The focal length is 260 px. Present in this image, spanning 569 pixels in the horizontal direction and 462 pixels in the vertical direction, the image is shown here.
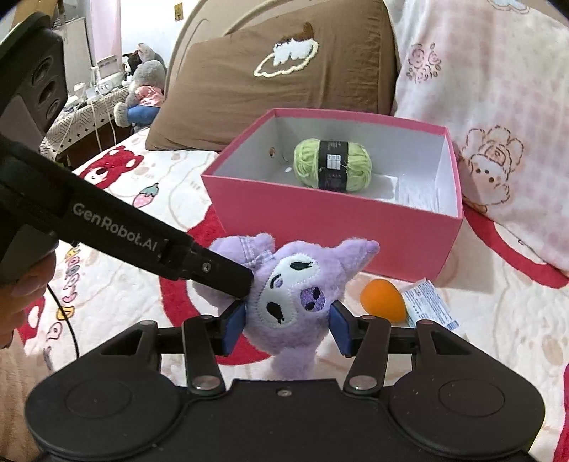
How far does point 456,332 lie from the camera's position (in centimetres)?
20.8

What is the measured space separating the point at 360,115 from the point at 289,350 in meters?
0.341

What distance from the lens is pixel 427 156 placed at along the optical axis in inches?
13.49

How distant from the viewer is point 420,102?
1.025 feet

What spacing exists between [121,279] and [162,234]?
304mm

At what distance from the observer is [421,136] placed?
0.325 meters

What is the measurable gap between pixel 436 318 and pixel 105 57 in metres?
1.752

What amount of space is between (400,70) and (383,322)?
17.86 inches

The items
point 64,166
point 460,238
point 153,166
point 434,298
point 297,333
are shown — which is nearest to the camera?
point 297,333

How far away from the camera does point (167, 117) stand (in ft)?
1.908

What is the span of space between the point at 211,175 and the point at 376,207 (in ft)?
0.642

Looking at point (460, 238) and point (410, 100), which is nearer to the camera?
point (460, 238)

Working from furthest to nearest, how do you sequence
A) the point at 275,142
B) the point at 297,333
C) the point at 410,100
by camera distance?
1. the point at 275,142
2. the point at 410,100
3. the point at 297,333

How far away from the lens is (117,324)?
275mm

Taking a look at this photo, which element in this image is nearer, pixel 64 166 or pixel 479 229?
pixel 479 229

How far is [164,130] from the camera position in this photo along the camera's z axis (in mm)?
589

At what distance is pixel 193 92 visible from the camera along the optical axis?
0.538 m

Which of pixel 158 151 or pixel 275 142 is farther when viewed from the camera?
pixel 158 151

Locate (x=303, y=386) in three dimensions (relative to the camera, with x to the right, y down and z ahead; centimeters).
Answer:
(0.5, 3.2, 5.5)

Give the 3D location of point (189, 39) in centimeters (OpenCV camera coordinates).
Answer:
(-32.7, -71.8, 66.8)

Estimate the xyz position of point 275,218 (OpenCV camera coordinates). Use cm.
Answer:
(-0.9, -3.1, 29.1)

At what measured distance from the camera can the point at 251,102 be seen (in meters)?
0.458

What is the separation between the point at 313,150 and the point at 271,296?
10.98 inches
